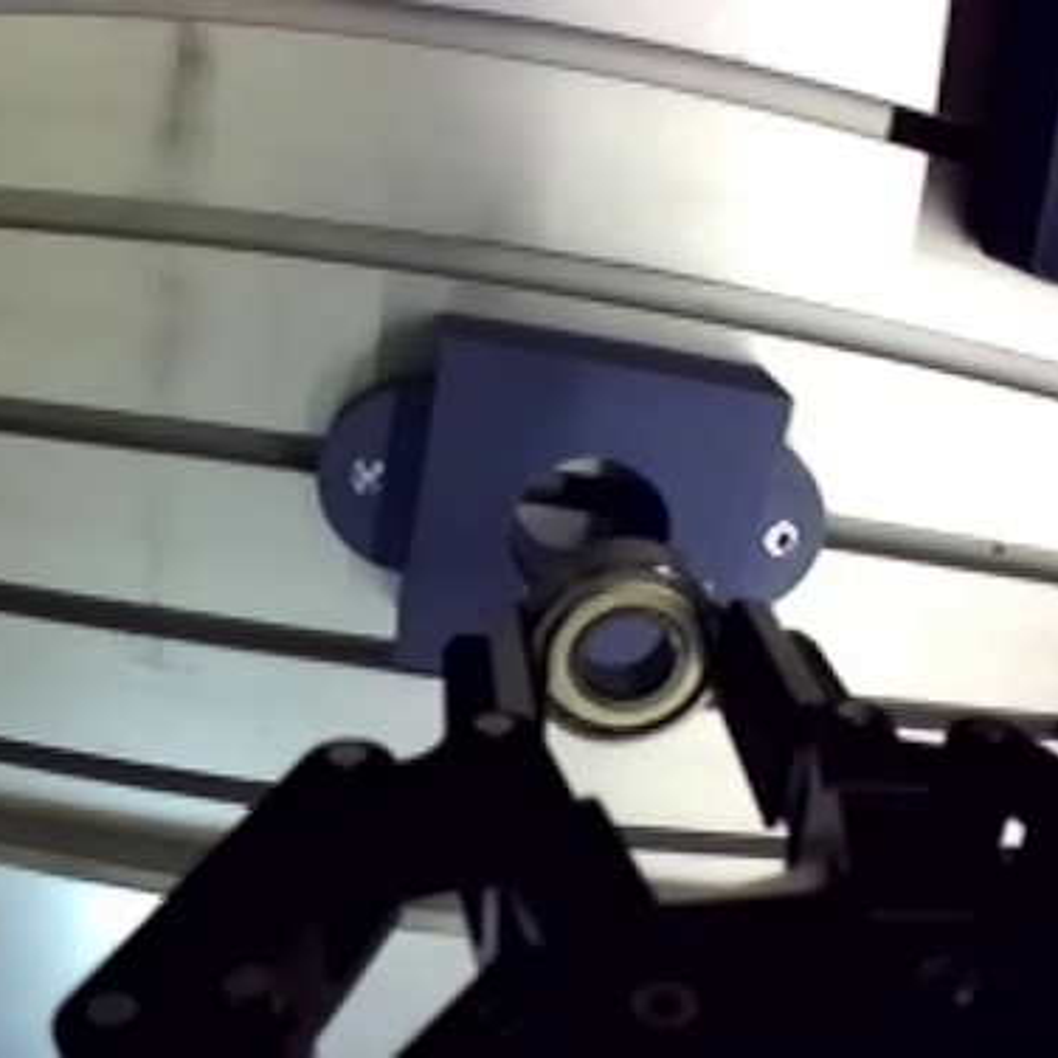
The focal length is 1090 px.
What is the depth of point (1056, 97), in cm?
18.2
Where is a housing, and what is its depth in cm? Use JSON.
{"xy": [476, 462], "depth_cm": 22.2}
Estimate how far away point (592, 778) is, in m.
0.286
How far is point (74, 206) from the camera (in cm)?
23.0
